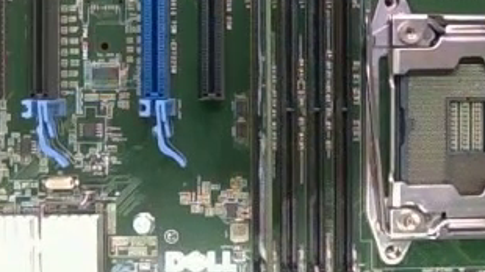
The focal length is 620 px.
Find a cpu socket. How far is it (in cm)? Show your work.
Position in the image: (468, 135)
Opposite edges: (469, 16), (473, 236)
Size in pixels = √((473 - 469)² + (236 - 16)²) = 220 px
Physical size ≈ 8.4 cm
Depth = focal length × physical size / size in pixels = 620 × 8.4 / 220 = 23.7 cm
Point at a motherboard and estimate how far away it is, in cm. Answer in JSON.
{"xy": [301, 14], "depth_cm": 23.5}
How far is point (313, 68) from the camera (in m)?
0.235
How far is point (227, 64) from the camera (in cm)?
23.5
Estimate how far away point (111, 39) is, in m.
0.234
